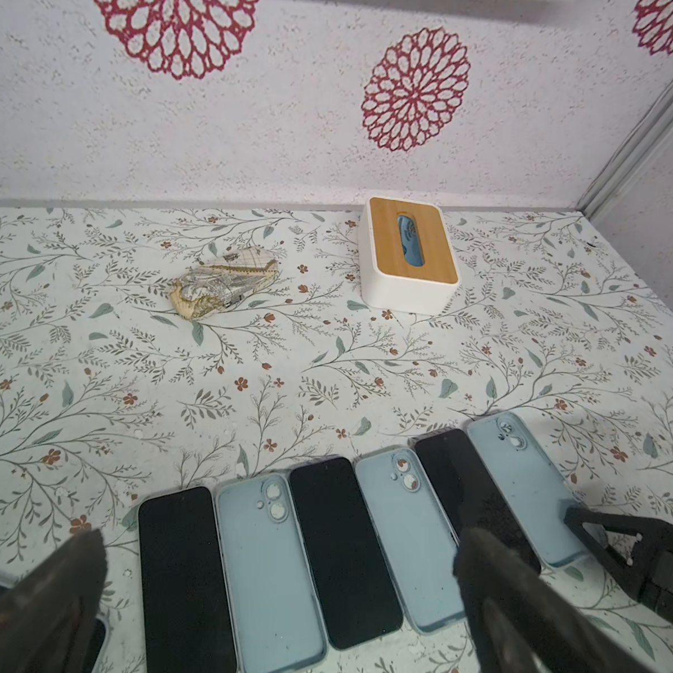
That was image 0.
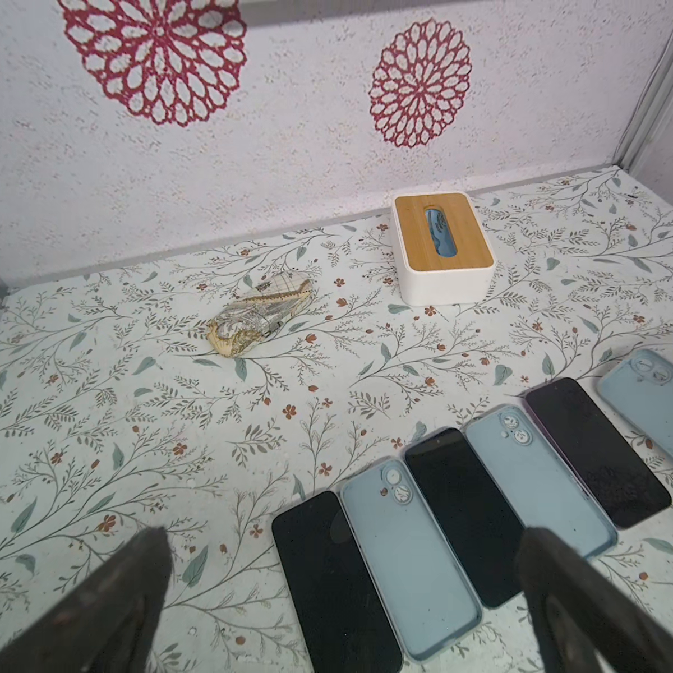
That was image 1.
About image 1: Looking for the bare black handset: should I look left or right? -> right
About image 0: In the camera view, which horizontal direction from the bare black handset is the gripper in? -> left
